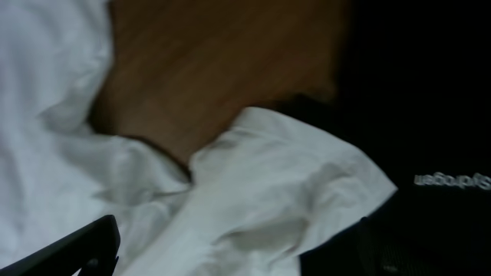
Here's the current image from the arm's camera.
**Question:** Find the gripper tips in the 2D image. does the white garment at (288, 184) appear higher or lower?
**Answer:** higher

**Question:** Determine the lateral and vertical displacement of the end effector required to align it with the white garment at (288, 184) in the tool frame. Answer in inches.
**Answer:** 1.7 to the right and 2.7 down

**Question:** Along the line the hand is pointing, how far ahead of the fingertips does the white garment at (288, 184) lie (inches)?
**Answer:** 5.0

